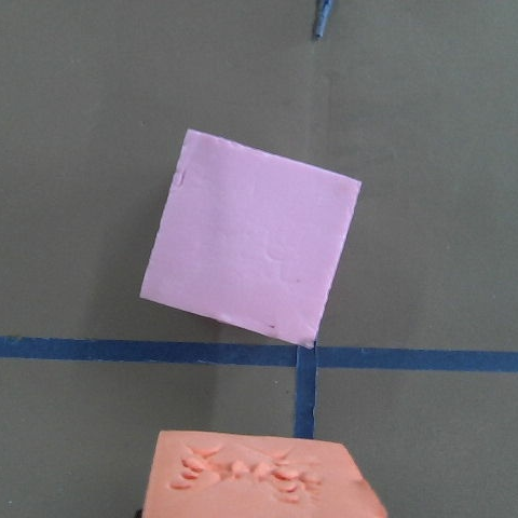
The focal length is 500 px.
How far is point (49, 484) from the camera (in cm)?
23.0
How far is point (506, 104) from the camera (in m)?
0.232
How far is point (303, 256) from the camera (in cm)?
17.1
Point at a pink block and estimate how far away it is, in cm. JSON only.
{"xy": [251, 236], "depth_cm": 17.0}
